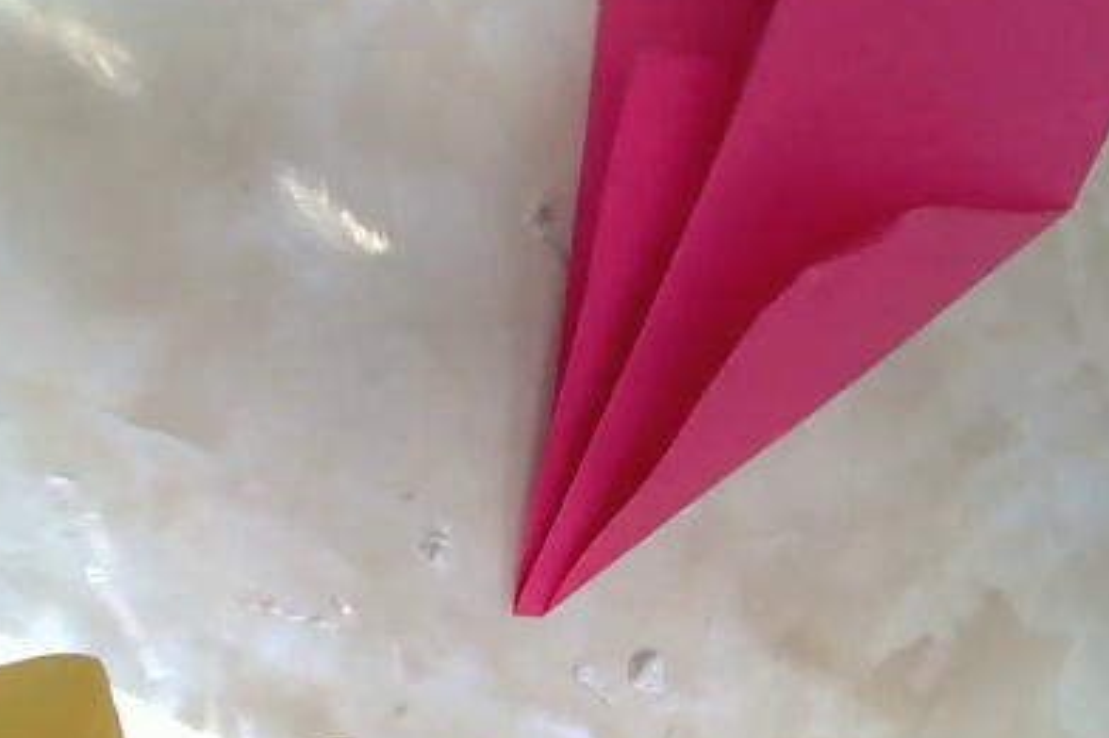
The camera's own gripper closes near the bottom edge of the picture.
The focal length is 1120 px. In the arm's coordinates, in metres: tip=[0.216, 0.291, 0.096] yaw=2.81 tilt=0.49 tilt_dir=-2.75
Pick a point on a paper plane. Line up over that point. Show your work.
Paper plane: pixel (861, 80)
Going straight down, the gripper lands at: (421, 438)
Error right in the image: about 0.072 m
Error up in the image: about 0.057 m
Image right, in the arm's axes = (cos(yaw), sin(yaw)) = (cos(2.81), sin(2.81)) = (-0.946, 0.326)
Image up, in the arm's axes = (-sin(yaw), cos(yaw)) = (-0.326, -0.946)
Move = error right * image right + error up * image up = 0.072 * (-0.946, 0.326) + 0.057 * (-0.326, -0.946) = (-0.087, -0.030) m
Target = tip + move = (0.216, 0.291) + (-0.087, -0.030) = (0.129, 0.261) m
Distance to move = sqrt((-0.087)^2 + (-0.030)^2) = 0.092 m
Lined up to begin with (within 0.02 m)? 0.092 >= 0.02, so no
